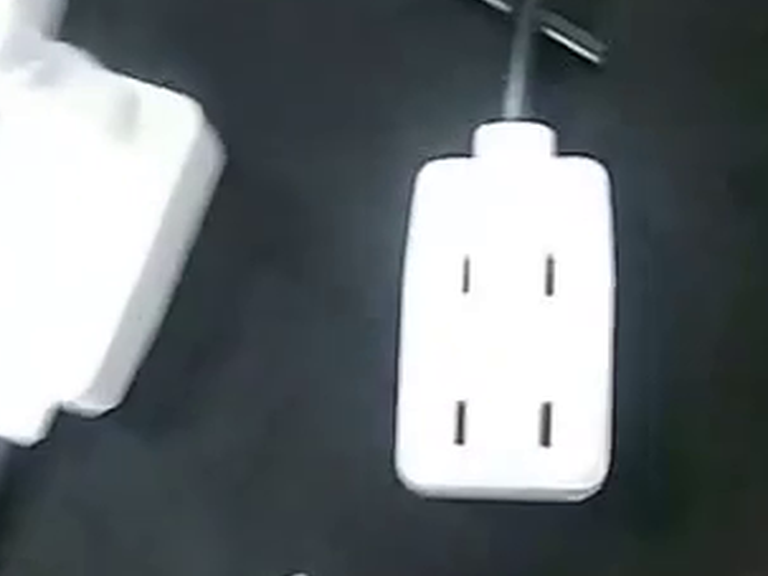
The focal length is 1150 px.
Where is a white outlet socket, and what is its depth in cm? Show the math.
Location: (505, 320)
Endpoints: (502, 497), (512, 122)
Span in pixels = sqrt((512 - 502)^2 + (497 - 122)^2) = 375 px
Actual span ≈ 5.7 cm
Depth = focal length * actual span / span in pixels = 1150 * 5.7 / 375 = 17.5 cm
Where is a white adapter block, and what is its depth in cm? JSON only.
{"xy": [64, 247], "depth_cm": 16.7}
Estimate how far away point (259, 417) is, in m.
0.182
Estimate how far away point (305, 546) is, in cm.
17.8
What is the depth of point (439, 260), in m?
0.166
